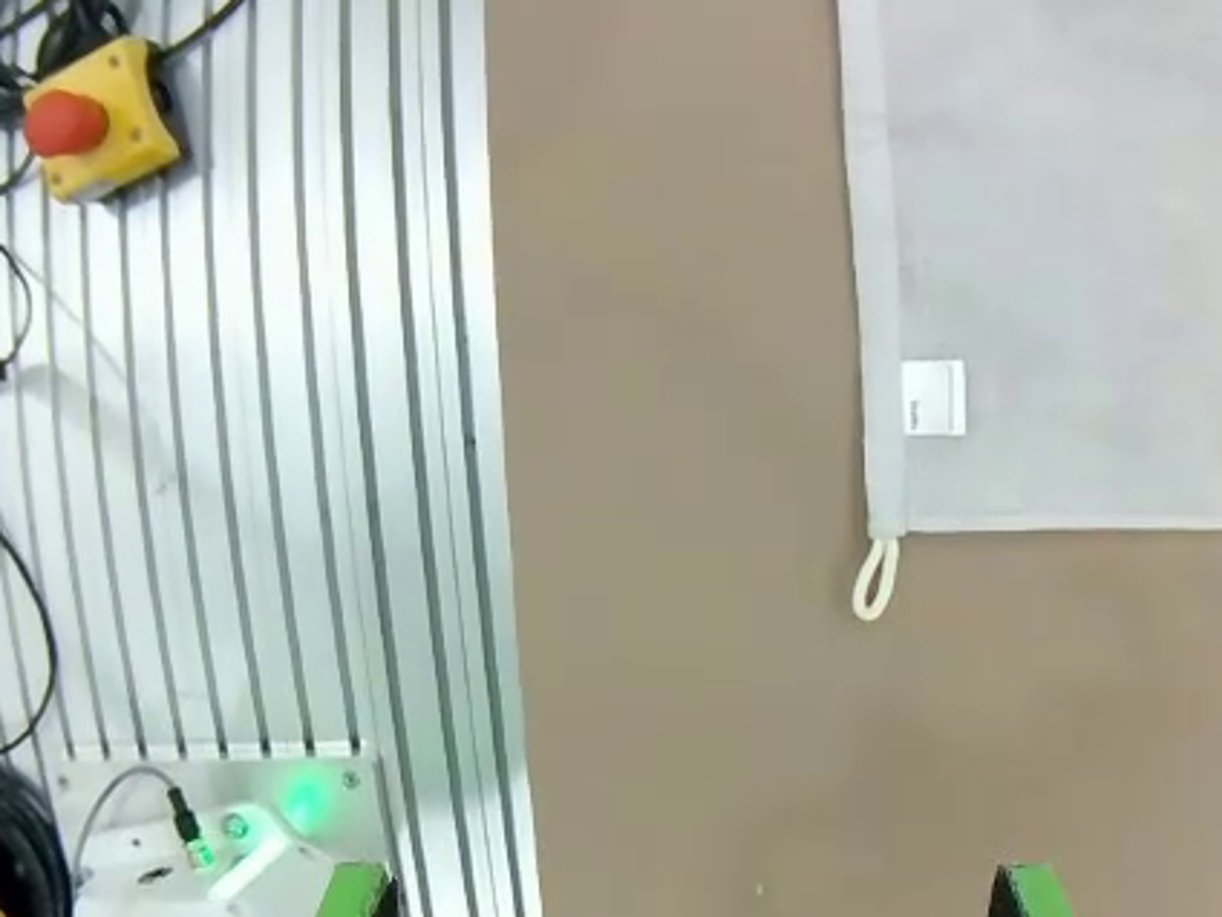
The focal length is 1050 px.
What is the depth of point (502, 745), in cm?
61.2
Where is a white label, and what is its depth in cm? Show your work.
Position in the image: (929, 379)
Edge pixels: (933, 361), (933, 433)
Apparent size = 433 - 361 = 72 px
Physical size: about 3.1 cm
Distance = focal length * physical size / apparent size = 1050 * 3.1 / 72 = 45.2 cm
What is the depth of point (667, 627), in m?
0.45
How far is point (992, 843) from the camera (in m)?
0.47
